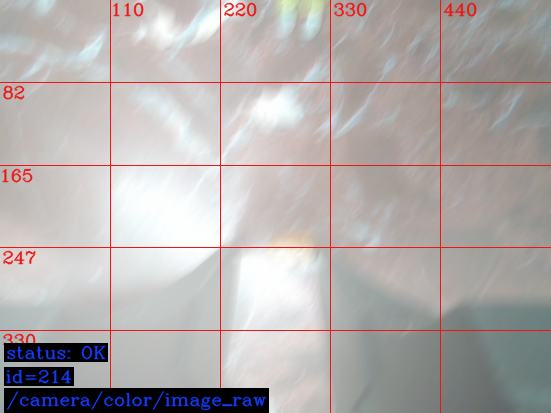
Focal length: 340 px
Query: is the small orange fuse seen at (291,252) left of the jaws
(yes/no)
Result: no
